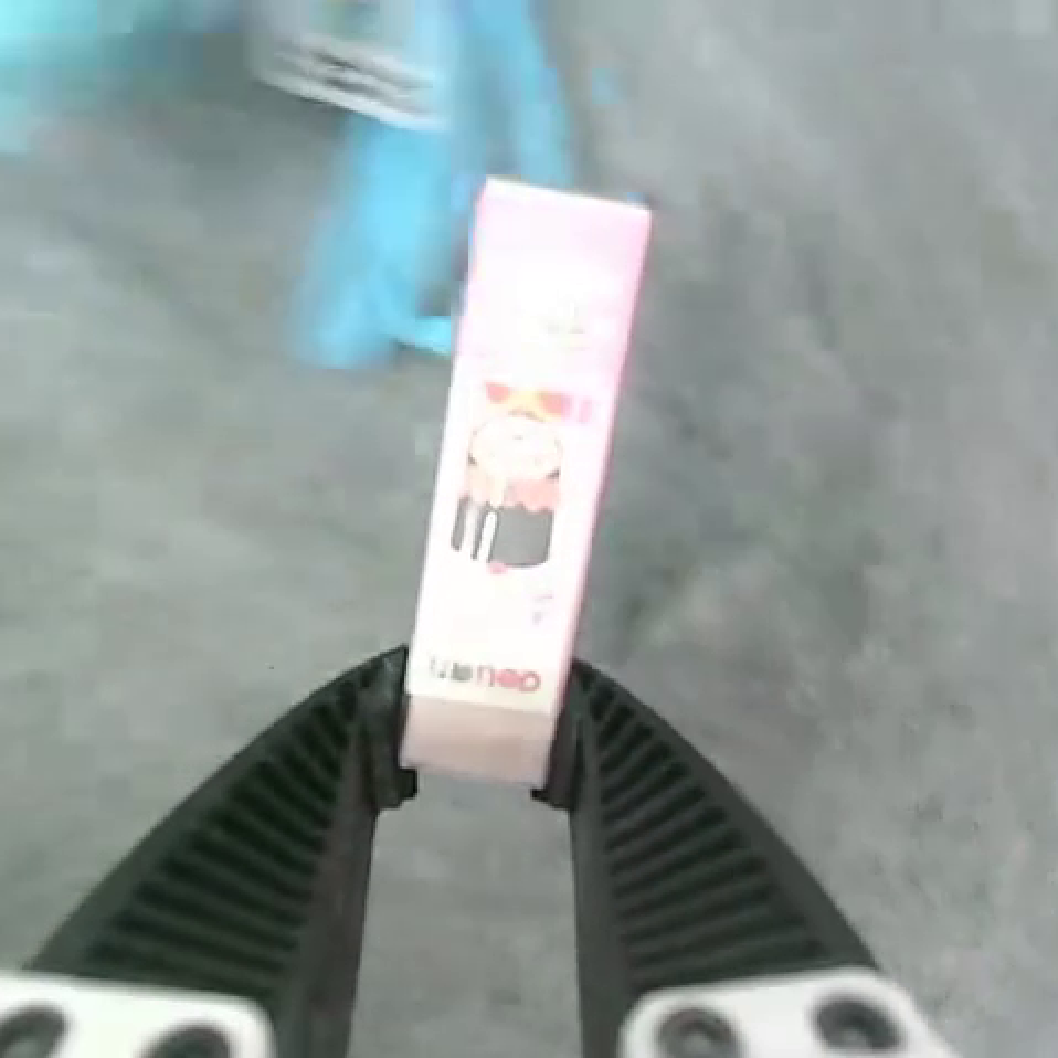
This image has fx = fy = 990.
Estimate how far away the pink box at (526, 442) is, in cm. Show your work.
True size ≈ 6.9 cm
Endpoints: (471, 773), (567, 196)
Size in the image = √((567 − 471)² + (773 − 196)²) = 585 px
Distance = focal length × true size / size in the image = 990 × 6.9 / 585 = 11.7 cm
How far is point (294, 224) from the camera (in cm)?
19.1
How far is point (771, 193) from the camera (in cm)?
21.2
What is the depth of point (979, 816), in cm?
24.3
